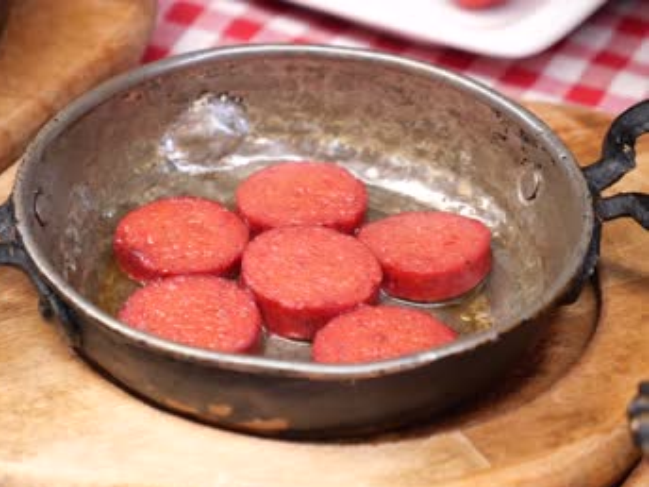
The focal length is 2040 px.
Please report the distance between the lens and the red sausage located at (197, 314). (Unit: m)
Estimated at 0.580 m.

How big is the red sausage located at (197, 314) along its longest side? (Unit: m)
That's around 0.039 m.

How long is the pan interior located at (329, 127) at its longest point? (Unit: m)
Best guess, 0.172 m.

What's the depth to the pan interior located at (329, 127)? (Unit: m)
It's 0.662 m away.

